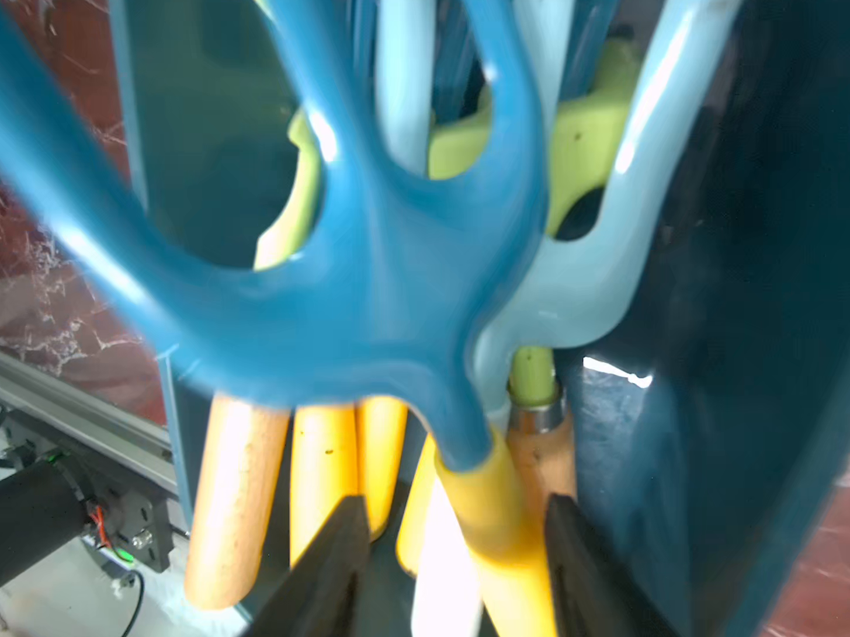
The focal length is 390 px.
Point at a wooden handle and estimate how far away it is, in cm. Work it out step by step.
Pixel: (247, 429)
Opposite edges: (196, 499), (270, 511)
Apparent size = √((270 - 196)² + (511 - 499)²) = 75 px
Actual size ≈ 2.4 cm
Depth = focal length × actual size / apparent size = 390 × 2.4 / 75 = 12.5 cm
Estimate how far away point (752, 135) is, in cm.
10.0
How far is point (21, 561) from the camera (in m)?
0.273
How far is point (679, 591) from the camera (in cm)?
9.7
